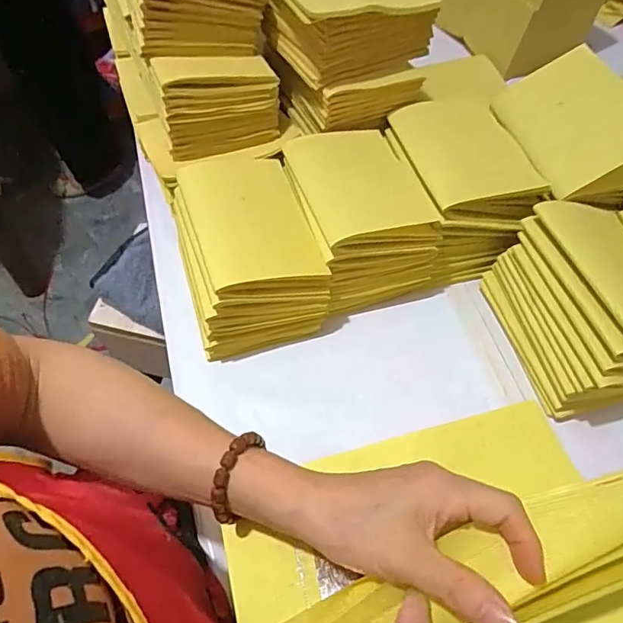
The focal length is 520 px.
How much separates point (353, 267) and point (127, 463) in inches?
10.82

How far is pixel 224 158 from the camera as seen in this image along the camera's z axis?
1.856 ft

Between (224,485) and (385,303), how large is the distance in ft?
1.07

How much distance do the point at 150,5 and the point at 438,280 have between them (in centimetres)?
39.2

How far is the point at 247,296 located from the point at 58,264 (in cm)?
150.7

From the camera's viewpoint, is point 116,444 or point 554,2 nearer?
point 116,444

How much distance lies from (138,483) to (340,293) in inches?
10.97

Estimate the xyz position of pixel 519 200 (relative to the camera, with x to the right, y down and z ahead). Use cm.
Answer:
(20.0, -10.7, 50.4)

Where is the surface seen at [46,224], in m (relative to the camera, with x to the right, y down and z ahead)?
(-0.857, -0.281, 1.682)

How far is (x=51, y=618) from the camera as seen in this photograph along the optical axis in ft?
0.54

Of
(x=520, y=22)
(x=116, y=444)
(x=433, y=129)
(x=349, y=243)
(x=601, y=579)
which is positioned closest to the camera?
(x=601, y=579)

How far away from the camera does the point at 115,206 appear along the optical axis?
1.84 metres

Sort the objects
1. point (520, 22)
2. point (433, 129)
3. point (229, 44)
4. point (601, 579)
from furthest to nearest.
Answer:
point (520, 22) > point (433, 129) > point (229, 44) > point (601, 579)

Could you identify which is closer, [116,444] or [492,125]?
[116,444]

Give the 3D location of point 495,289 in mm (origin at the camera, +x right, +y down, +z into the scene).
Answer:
(197, -24, 560)

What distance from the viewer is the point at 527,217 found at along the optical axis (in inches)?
20.04

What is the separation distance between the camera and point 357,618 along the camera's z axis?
0.840ft

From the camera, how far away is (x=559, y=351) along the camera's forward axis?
1.564ft

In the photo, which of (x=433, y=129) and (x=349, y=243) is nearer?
(x=349, y=243)

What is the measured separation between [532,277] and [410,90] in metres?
0.25

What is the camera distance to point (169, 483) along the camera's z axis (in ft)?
0.98

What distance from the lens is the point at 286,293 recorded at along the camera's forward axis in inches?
18.68

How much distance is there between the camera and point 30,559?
17.0cm
